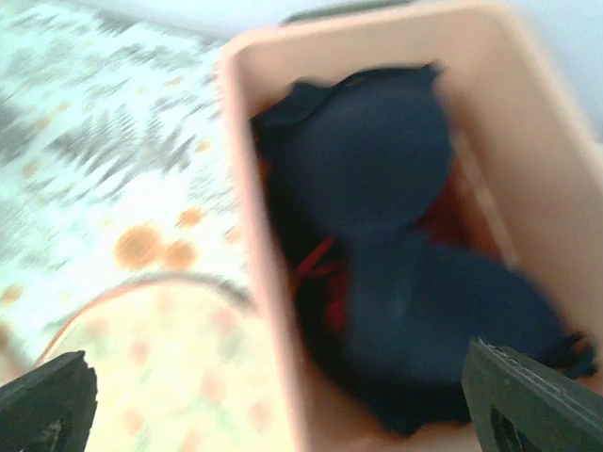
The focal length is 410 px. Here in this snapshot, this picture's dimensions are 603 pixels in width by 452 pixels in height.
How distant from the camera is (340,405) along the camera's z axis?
0.278m

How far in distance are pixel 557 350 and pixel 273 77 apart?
25.6 centimetres

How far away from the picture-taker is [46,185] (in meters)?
0.395

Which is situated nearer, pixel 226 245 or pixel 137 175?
pixel 226 245

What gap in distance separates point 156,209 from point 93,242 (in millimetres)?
66

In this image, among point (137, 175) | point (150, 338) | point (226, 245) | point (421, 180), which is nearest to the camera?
point (421, 180)

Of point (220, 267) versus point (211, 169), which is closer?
point (220, 267)

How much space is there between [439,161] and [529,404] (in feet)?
0.653

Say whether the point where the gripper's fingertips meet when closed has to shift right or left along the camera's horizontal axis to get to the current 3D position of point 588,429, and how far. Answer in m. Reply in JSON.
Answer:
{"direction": "right", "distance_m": 0.047}

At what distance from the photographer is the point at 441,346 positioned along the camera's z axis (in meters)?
0.234

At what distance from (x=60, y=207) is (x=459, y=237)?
1.235 feet

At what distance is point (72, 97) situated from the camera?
44.1 centimetres

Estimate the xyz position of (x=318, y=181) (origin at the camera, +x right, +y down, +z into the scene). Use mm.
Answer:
(11, -30, 277)

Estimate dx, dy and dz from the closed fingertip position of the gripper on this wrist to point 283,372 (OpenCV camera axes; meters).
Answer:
(-0.006, 0.035, 0.097)

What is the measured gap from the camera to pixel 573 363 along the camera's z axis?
0.781 feet

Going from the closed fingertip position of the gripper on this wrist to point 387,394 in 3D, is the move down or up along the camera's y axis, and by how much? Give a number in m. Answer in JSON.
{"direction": "down", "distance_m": 0.070}

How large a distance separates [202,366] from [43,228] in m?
0.208

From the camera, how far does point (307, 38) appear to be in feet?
0.939

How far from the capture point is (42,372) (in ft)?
0.254

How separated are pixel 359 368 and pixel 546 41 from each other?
0.315 m

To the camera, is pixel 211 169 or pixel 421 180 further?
pixel 211 169

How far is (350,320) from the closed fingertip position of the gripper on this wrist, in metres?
0.163

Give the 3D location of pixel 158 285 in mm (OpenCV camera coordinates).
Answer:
(-128, 53, 355)

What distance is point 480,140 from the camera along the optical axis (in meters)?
0.342

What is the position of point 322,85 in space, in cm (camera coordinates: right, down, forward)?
(1.6, -11.0, 31.7)

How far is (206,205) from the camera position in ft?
1.271

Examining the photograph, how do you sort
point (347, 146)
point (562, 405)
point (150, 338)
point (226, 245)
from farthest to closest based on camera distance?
1. point (226, 245)
2. point (150, 338)
3. point (347, 146)
4. point (562, 405)
